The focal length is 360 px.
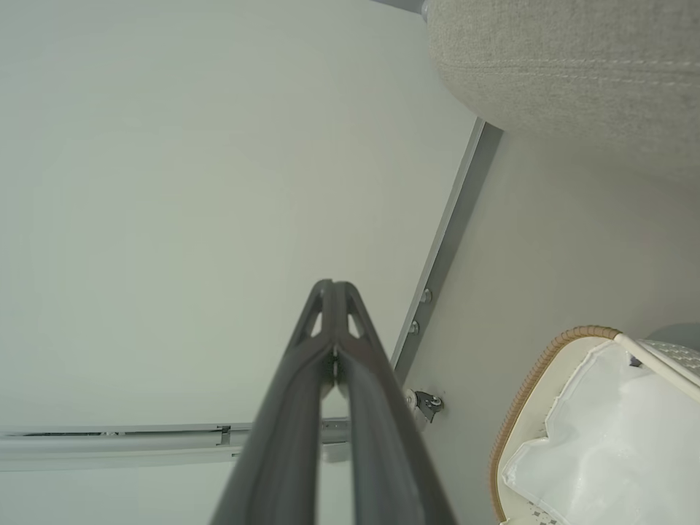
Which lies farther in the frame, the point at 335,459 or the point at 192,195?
the point at 335,459

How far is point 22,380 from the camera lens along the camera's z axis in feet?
2.265

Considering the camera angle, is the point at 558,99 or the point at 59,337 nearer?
the point at 558,99

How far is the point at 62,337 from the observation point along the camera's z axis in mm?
667

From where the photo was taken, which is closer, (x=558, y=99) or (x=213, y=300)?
(x=558, y=99)

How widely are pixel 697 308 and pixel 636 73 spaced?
0.371 metres

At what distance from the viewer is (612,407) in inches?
16.55

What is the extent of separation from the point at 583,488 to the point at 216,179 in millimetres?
678

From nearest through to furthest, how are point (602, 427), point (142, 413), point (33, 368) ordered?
point (602, 427)
point (33, 368)
point (142, 413)

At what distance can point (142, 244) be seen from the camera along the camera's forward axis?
623 mm

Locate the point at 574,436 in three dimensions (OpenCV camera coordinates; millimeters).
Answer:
(267, 208, 442)

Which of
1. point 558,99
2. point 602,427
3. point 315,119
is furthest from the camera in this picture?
point 315,119

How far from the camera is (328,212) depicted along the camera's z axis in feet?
2.249

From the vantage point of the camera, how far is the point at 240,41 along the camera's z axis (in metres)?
0.520

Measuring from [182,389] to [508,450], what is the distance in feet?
2.258

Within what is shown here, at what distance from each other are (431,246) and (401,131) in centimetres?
25.4

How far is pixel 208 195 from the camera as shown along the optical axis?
24.20 inches

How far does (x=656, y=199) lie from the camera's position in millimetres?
452

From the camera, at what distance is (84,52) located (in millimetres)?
472

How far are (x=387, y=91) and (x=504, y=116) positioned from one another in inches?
13.72

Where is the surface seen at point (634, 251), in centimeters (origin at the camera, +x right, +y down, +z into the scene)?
(35.9, -1.4, 47.2)

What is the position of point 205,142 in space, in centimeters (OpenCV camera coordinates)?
(-23.8, -19.9, 57.3)
